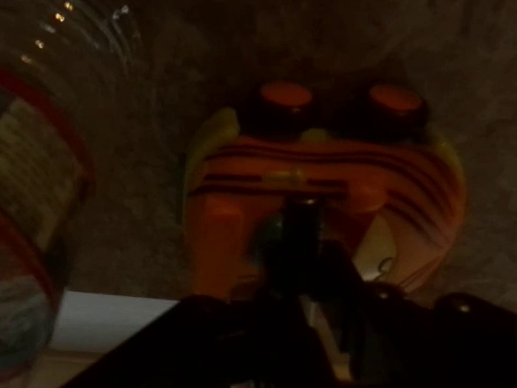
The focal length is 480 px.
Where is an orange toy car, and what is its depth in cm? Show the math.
Location: (367, 161)
Edges: (183, 192), (463, 182)
Size in the image = sqrt((463 - 183)^2 + (192 - 182)^2) = 280 px
Physical size ≈ 10.8 cm
Distance from the camera = focal length * physical size / size in the image = 480 * 10.8 / 280 = 18.5 cm
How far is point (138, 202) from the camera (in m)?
0.244
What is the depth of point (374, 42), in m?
0.191
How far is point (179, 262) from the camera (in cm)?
27.2
